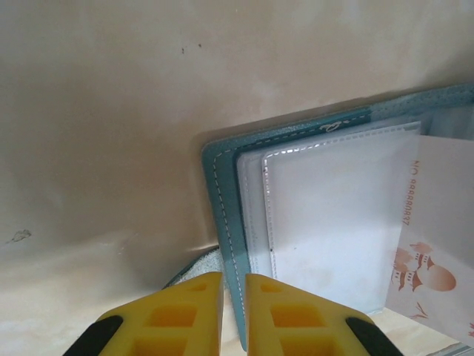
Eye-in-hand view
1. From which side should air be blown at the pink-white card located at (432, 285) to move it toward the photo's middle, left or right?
right
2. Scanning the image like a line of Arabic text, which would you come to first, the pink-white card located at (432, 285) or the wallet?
the pink-white card
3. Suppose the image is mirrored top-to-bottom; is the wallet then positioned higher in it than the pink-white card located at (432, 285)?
no
